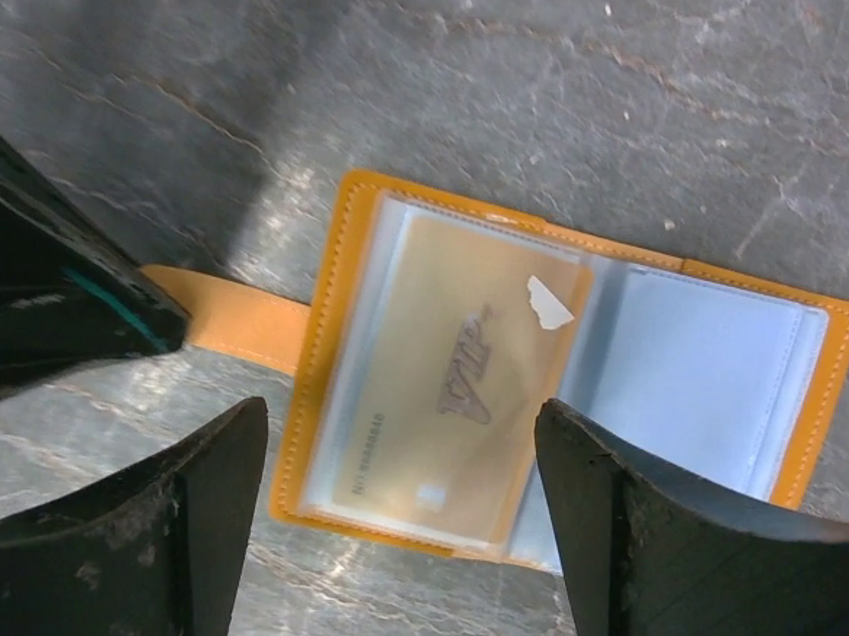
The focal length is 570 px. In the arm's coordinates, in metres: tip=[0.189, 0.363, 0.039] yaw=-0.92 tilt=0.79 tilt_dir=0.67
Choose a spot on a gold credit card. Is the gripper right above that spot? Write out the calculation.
Gold credit card: at (465, 365)
Where the gripper would land: (400, 401)
Offset right in the picture ≈ 0.019 m
Offset up in the picture ≈ 0.010 m
Picture right, in the arm's axes = (cos(yaw), sin(yaw)) = (cos(-0.92), sin(-0.92)) = (0.606, -0.796)
Picture up, in the arm's axes = (-sin(yaw), cos(yaw)) = (0.796, 0.606)
Move = offset right · picture right + offset up · picture up = 0.019 · (0.606, -0.796) + 0.010 · (0.796, 0.606) = (0.019, -0.009) m
Target = tip + move = (0.189, 0.363) + (0.019, -0.009) = (0.208, 0.354) m
Length of the move = √(0.019² + (-0.009)²) = 0.021 m
Lined up (within 0.02 m)? 0.021 ≥ 0.02, so no
